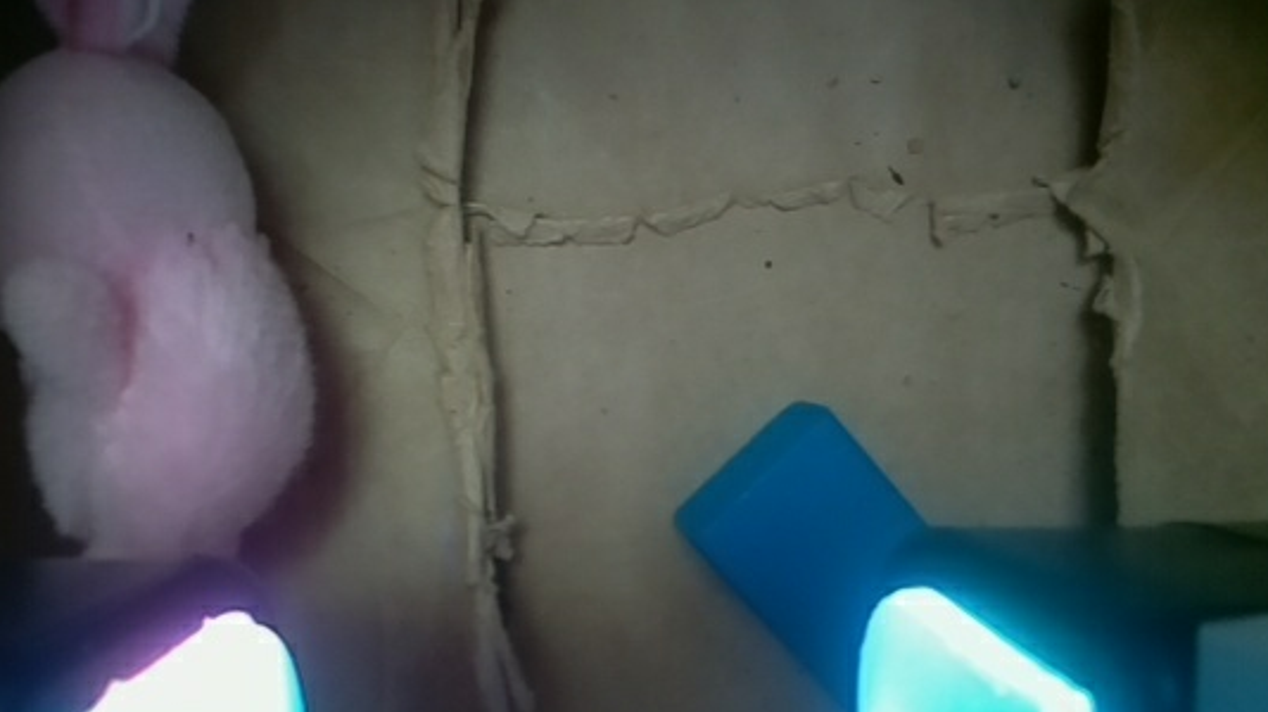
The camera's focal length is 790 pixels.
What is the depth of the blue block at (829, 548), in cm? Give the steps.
True size ≈ 2.9 cm
Endpoints: (758, 616), (894, 487)
Apparent size = √((894 − 758)² + (616 − 487)²) = 187 px
Depth = focal length × true size / apparent size = 790 × 2.9 / 187 = 12.3 cm
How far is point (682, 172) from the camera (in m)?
0.127
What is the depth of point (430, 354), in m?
0.124
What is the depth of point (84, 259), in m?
0.086
